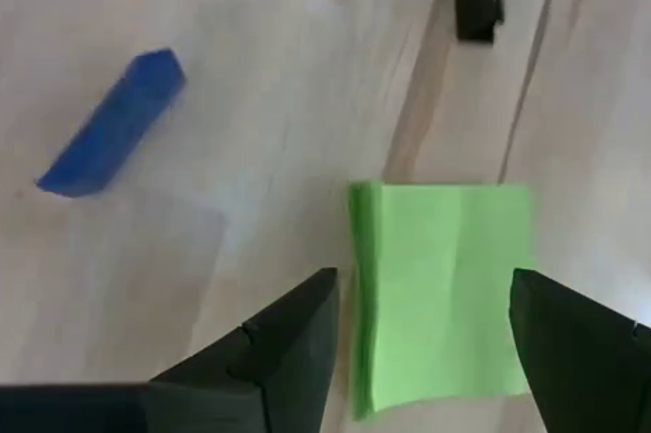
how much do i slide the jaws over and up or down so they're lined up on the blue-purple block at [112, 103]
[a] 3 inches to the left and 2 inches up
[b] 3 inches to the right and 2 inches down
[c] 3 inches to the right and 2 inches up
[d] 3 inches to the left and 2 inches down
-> [a]
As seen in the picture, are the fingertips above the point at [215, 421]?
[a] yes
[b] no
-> [a]
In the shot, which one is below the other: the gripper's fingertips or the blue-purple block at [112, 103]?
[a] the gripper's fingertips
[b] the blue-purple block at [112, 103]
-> [a]
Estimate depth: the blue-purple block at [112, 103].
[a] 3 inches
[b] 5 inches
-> [b]
